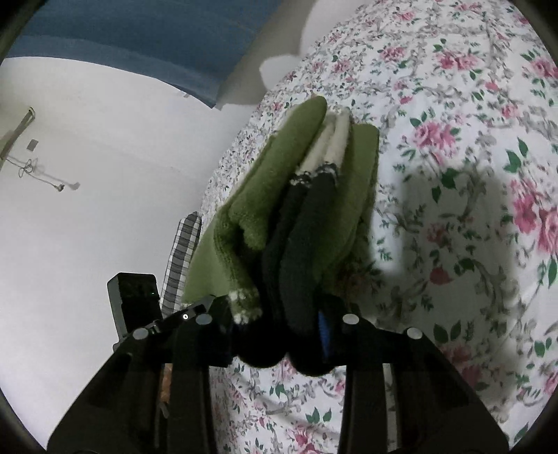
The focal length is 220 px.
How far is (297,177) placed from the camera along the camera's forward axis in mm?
135

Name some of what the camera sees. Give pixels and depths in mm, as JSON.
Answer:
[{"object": "bedspread", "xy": [453, 174], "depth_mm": 103}]

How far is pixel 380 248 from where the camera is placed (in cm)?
14.2

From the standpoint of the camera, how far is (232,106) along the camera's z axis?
729 millimetres

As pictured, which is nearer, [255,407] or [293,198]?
[293,198]

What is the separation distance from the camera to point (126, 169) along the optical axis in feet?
3.263

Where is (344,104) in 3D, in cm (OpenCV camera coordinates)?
(8.5, -15.8, 24.0)

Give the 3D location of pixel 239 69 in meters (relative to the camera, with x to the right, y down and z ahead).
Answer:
(-0.134, -0.528, 0.575)

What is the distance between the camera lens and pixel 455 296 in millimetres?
84

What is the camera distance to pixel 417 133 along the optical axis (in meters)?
0.135

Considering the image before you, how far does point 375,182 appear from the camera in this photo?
165 millimetres

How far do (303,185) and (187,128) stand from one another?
0.943 meters

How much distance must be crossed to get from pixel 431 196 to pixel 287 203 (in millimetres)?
97

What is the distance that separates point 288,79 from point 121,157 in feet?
3.639

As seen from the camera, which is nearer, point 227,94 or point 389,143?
point 389,143

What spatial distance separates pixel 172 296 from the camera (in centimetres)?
73.0

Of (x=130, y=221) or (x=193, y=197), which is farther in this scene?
(x=193, y=197)

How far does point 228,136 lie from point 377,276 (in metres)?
0.913
